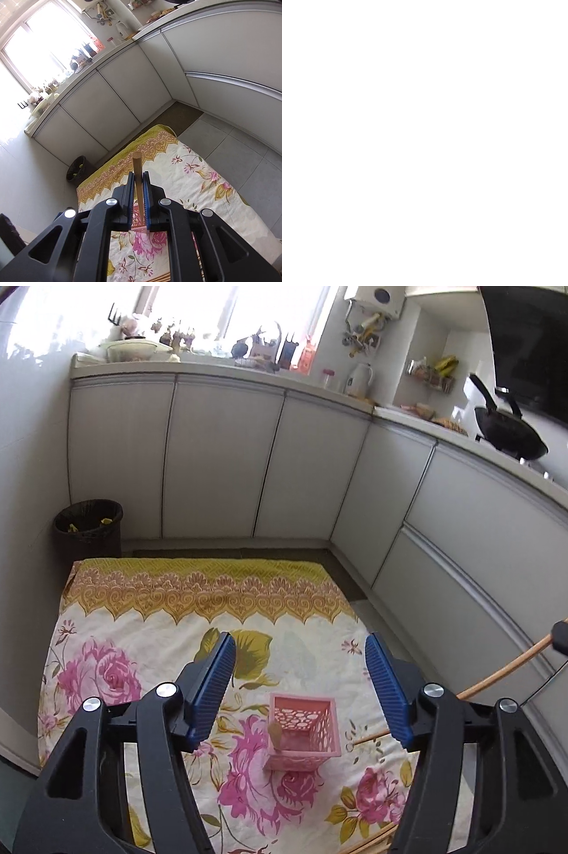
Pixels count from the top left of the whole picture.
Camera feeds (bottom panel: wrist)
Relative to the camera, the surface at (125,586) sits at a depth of 466 mm.
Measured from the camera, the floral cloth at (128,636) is 389 mm away.
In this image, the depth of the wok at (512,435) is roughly 572 mm.
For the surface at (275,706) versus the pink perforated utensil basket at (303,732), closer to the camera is the surface at (275,706).
